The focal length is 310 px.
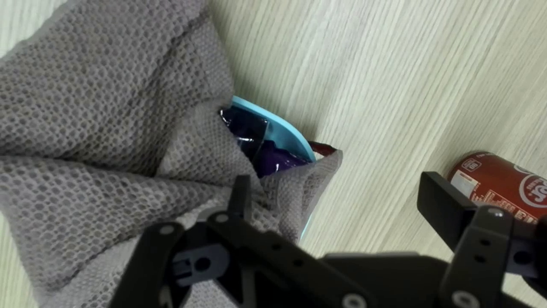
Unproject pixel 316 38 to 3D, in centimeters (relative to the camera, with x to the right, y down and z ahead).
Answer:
(2.8, -7.9, 22.1)

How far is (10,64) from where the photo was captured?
178mm

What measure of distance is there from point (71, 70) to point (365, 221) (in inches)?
10.03

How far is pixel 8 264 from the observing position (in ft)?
0.81

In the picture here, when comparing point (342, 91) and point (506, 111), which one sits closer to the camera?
point (342, 91)

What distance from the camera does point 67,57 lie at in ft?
0.59

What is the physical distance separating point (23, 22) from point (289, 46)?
0.17m

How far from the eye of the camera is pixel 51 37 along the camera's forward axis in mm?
178

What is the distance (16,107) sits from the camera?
17.6 centimetres

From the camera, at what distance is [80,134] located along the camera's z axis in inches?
7.30

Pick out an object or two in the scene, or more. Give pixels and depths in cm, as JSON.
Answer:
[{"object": "rumpled taupe waffle-weave cloth", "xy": [133, 124], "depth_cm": 19.0}]

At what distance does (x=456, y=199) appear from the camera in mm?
128

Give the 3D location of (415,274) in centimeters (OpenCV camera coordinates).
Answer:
(3.8, 3.4, 8.5)

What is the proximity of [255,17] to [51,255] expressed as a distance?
0.19 meters

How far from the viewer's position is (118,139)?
19.2 centimetres

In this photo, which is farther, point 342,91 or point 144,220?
point 342,91

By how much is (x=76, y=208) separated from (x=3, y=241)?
121mm

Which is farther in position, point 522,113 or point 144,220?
point 522,113
